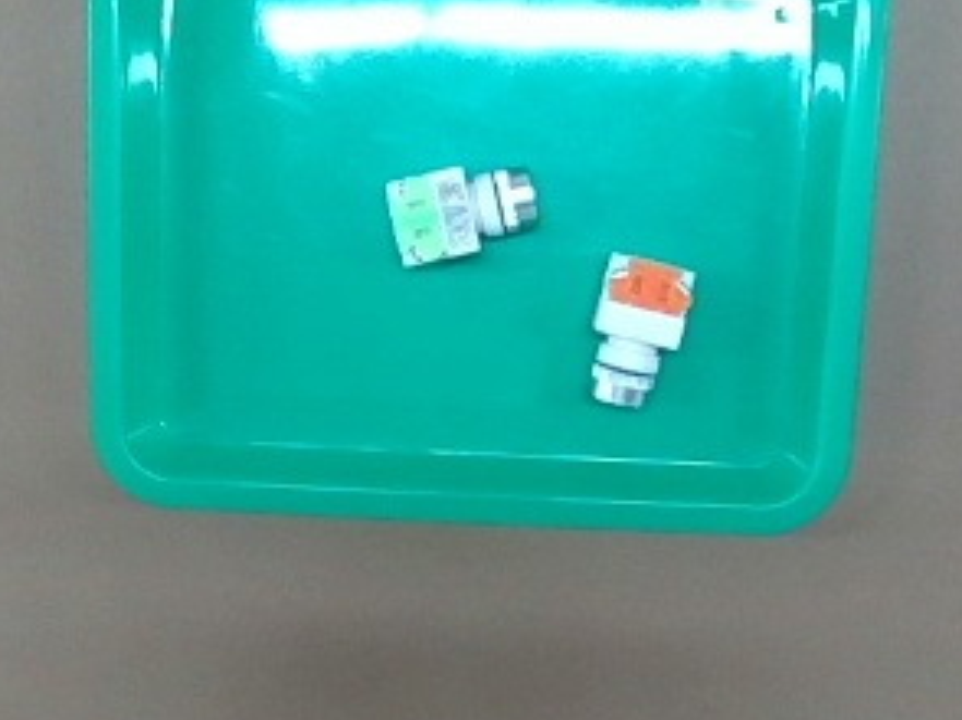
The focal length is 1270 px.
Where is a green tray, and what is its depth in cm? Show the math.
Position in the image: (305, 47)
Opposite edges: (94, 191), (869, 224)
Size in the image = √((869 − 94)² + (224 − 191)²) = 776 px
True size ≈ 32.6 cm
Depth = focal length × true size ÷ size in the image = 1270 × 32.6 ÷ 776 = 53.4 cm
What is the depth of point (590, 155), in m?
0.559
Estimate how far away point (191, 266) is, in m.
0.571
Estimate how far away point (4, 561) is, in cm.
59.6
